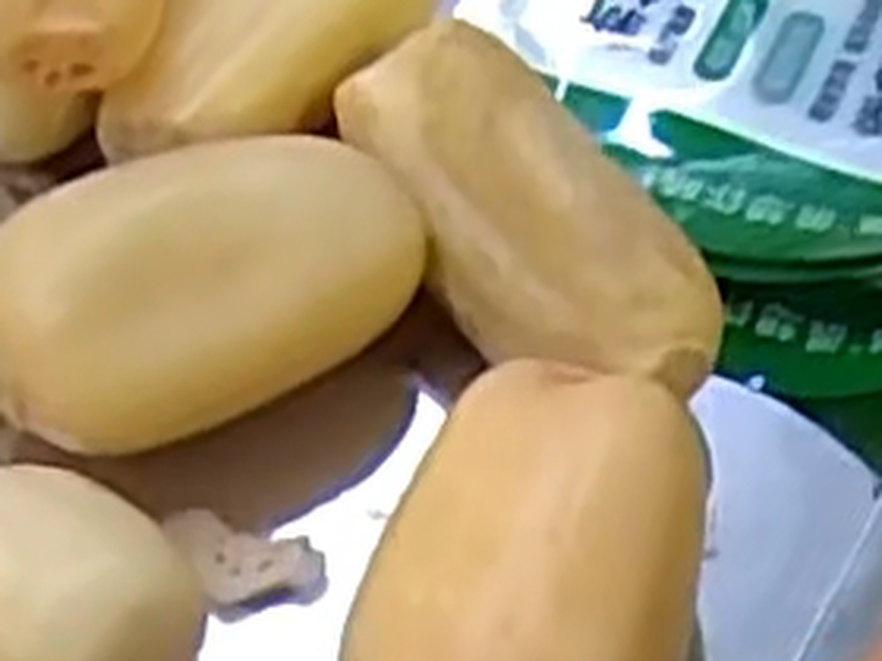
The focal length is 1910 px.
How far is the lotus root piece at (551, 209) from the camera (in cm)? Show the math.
Endpoints: (370, 65), (684, 401)
True size ≈ 14.6 cm
Size in pixels = √((684 − 370)² + (401 − 65)²) = 460 px
Distance from the camera = focal length × true size / size in pixels = 1910 × 14.6 / 460 = 60.6 cm
